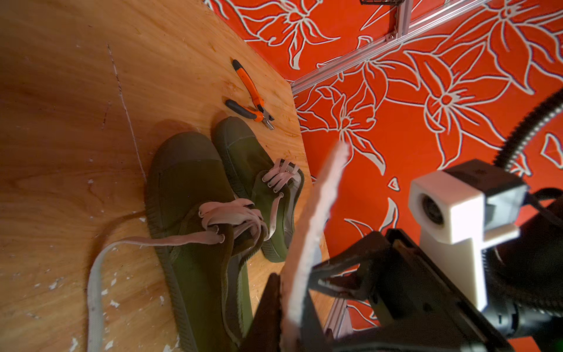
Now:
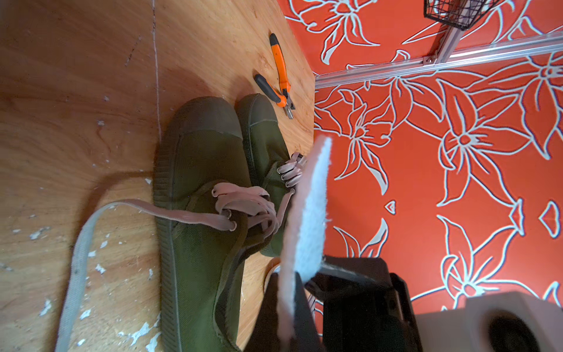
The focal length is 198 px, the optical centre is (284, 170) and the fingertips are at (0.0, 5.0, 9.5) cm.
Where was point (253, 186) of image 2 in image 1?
[236, 199]
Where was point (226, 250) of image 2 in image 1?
[220, 261]
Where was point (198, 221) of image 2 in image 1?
[187, 241]
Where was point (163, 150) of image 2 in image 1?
[149, 189]
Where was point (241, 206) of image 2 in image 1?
[224, 219]
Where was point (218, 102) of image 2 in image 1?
[189, 135]
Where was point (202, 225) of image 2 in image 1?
[192, 244]
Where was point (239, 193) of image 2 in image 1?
[220, 208]
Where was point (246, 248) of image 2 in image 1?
[240, 255]
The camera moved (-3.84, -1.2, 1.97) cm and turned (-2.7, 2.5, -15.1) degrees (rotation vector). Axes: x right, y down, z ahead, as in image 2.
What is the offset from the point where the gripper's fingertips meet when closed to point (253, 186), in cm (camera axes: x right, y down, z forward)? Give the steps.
Same point in image 1: (236, 199)
Lens distortion: small
Without the rotation = (236, 199) rotated by (2.7, -2.5, 15.1) degrees = (222, 175)
Parallax in x = 222 - 253 = -31 px
Pixels from centre = 222 - 284 = -62 px
Depth = (focal length * move right - pixels from centre * move ahead) / parallax = (198 * (-3.84) - (-62) * 1.97) / (-31) = (-760.32 - (-122.14)) / (-31) = -638.18 / (-31) = 20.6 cm
Right of the camera = (x - centre x) * depth / focal length = (253 - 284) * 20.6 / 198 = -3.2 cm
Down from the camera = (y - centre y) * depth / focal length = (186 - 170) * 20.6 / 198 = 1.7 cm
Offset = (right, down, depth) - fingertips = (-3.2, 1.7, 20.6) - (0.0, 5.0, 9.5) = (-3.2, -3.3, 11.1) cm
Between the fingers? no
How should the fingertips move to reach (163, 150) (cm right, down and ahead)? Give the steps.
Same point in image 1: (149, 189)
Lens distortion: small
Without the rotation = (149, 189) rotated by (2.7, -2.5, 15.1) degrees = (137, 142)
Parallax in x = 137 - 163 = -26 px
Pixels from centre = 137 - 284 = -147 px
Depth = (focal length * move right - pixels from centre * move ahead) / parallax = (198 * (-3.84) - (-147) * 1.97) / (-26) = (-760.32 - (-289.59)) / (-26) = -470.73 / (-26) = 18.1 cm
Right of the camera = (x - centre x) * depth / focal length = (163 - 284) * 18.1 / 198 = -11.1 cm
Down from the camera = (y - centre y) * depth / focal length = (150 - 170) * 18.1 / 198 = -1.8 cm
Offset = (right, down, depth) - fingertips = (-11.1, -1.8, 18.1) - (0.0, 5.0, 9.5) = (-11.1, -6.8, 8.6) cm
Between the fingers? no
